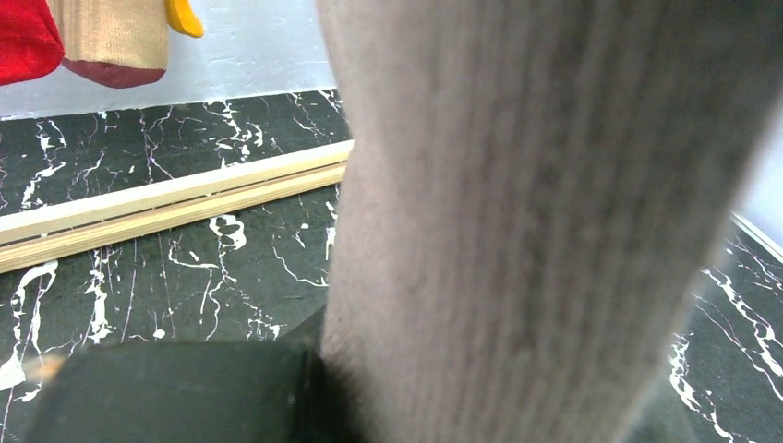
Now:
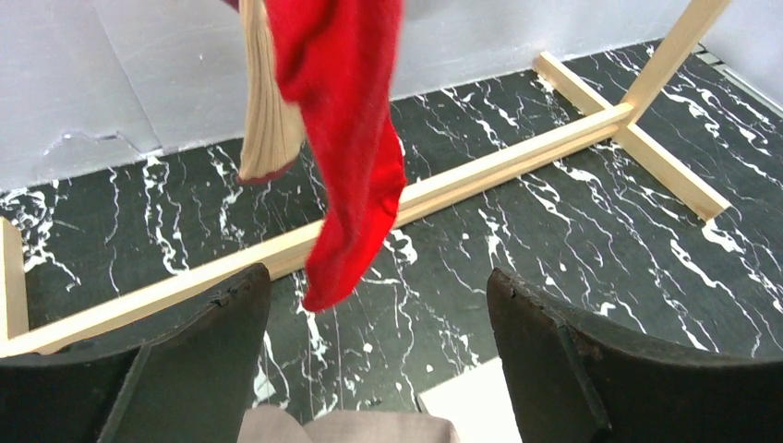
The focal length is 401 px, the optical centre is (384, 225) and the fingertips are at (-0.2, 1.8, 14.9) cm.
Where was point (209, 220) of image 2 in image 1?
[11, 191]
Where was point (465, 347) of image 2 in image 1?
[274, 337]
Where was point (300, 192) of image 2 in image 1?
[132, 171]
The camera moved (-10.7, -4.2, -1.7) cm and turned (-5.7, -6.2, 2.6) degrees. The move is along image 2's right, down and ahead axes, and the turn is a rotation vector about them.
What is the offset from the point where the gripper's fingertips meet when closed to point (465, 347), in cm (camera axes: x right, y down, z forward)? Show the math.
In image 1: (274, 337)
Lens distortion: small
With the camera's turn undone = (274, 337) rotated by (5.7, 6.2, -2.6) degrees = (325, 297)
Disparity in x = 325 − 465 = -140 px
Pixels from centre = 325 − 384 = -59 px
Depth = (focal length × move right − pixels from centre × move ahead) ÷ disparity = (401 × (-10.7) − (-59) × (-1.7)) ÷ (-140) = (-4290.7 − 100.3) ÷ (-140) = -4391 ÷ (-140) = 31.4 cm
Right of the camera = (x − centre x) × depth ÷ focal length = (465 − 384) × 31.4 ÷ 401 = 6.3 cm
Down from the camera = (y − centre y) × depth ÷ focal length = (347 − 225) × 31.4 ÷ 401 = 9.6 cm
Offset = (right, down, depth) − fingertips = (6.3, 9.6, 31.4) − (-0.2, 1.8, 14.9) = (6.5, 7.8, 16.5) cm
Would closing now pinch that exact spot? no
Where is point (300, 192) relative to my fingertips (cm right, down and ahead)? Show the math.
In image 1: (132, 171)
Lens distortion: small
With the camera's turn undone = (132, 171) rotated by (5.7, 6.2, -2.6) degrees = (182, 144)
Disparity in x = 182 − 300 = -118 px
Pixels from centre = 182 − 384 = -202 px
Depth = (focal length × move right − pixels from centre × move ahead) ÷ disparity = (401 × (-10.7) − (-202) × (-1.7)) ÷ (-118) = (-4290.7 − 343.4) ÷ (-118) = -4634.1 ÷ (-118) = 39.3 cm
Right of the camera = (x − centre x) × depth ÷ focal length = (300 − 384) × 39.3 ÷ 401 = -8.2 cm
Down from the camera = (y − centre y) × depth ÷ focal length = (192 − 225) × 39.3 ÷ 401 = -3.2 cm
Offset = (right, down, depth) − fingertips = (-8.2, -3.2, 39.3) − (-0.2, 1.8, 14.9) = (-8.0, -5.0, 24.4) cm
Would closing now pinch that exact spot? no
